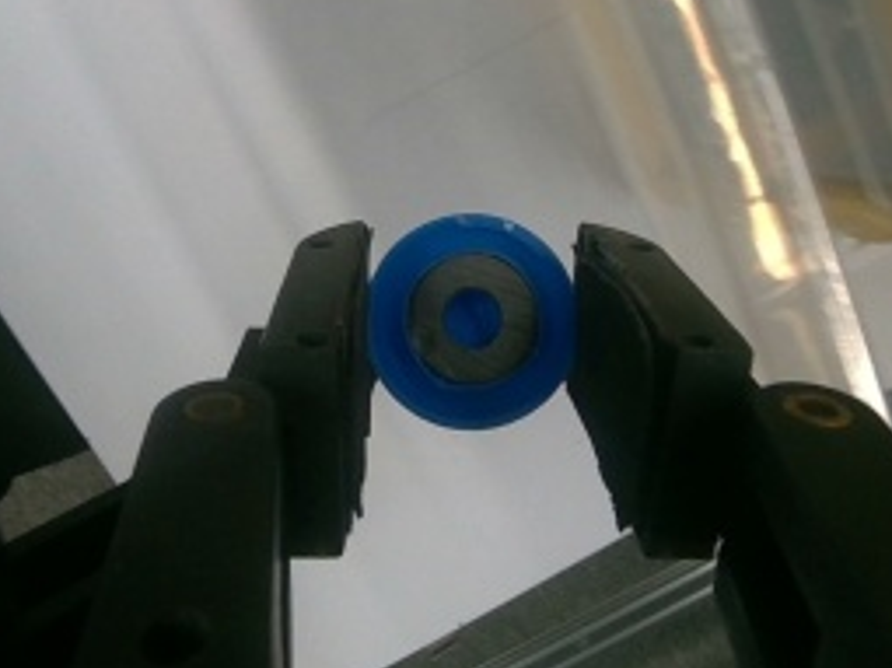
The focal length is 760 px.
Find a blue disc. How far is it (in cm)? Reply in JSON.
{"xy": [470, 288], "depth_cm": 9.0}
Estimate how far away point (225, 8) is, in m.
0.37
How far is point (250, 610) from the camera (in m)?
0.05
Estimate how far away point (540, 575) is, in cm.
44.5
